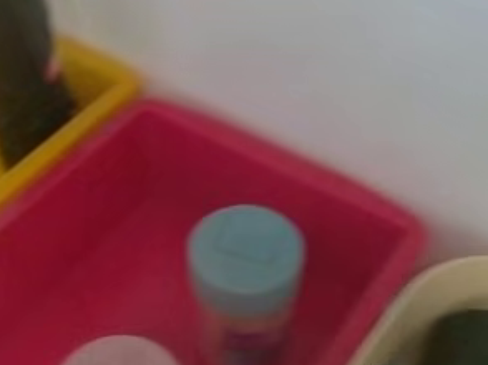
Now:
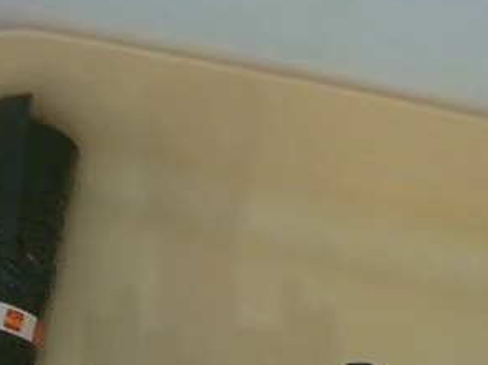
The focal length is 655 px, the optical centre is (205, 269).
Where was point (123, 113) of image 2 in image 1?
out of view
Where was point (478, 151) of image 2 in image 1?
out of view
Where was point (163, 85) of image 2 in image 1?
out of view
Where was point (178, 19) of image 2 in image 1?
out of view
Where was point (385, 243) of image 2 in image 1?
out of view
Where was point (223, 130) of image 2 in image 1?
out of view
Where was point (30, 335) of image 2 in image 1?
out of view
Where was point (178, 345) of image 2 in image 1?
out of view
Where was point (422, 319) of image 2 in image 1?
out of view
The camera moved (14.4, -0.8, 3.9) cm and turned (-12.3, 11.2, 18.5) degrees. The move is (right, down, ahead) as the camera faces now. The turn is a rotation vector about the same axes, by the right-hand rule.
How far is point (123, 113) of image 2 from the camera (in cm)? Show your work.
In image 1: out of view, so can't triangulate
Estimated depth ≈ 27.5 cm
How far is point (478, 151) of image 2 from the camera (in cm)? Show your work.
In image 1: out of view, so can't triangulate
Estimated depth ≈ 23.7 cm
